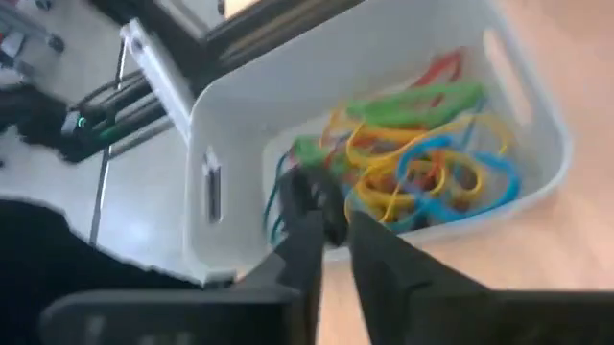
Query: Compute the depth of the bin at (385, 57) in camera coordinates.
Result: Roughly 0.219 m.
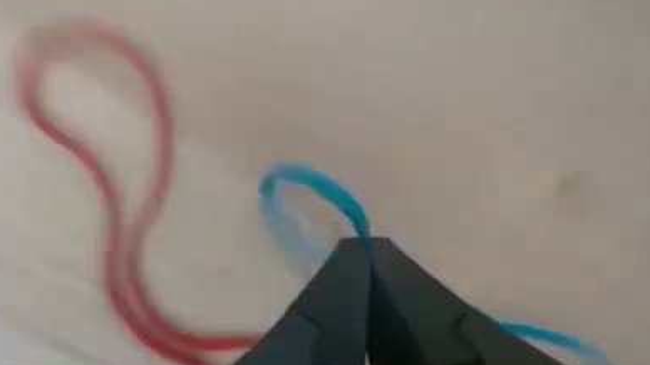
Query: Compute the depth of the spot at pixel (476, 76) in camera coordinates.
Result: Roughly 0.139 m.
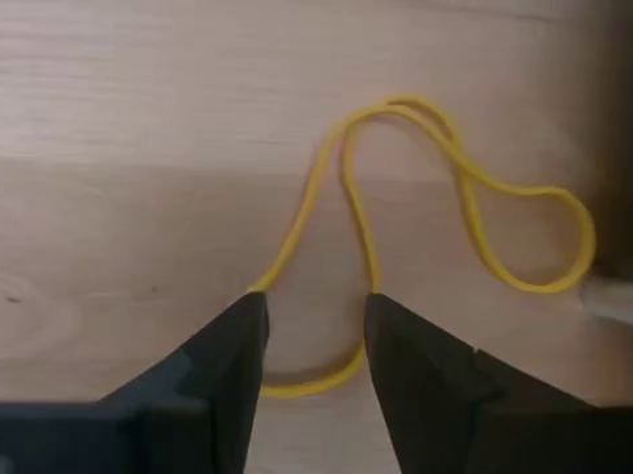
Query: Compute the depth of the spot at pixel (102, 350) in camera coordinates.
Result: Roughly 0.091 m.
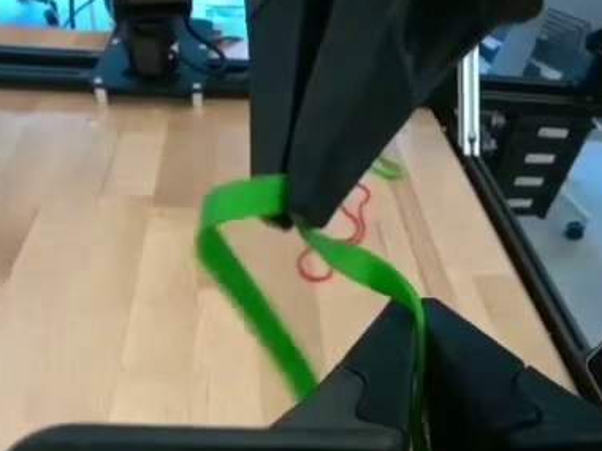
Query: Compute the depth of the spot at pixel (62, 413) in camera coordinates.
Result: Roughly 0.331 m.
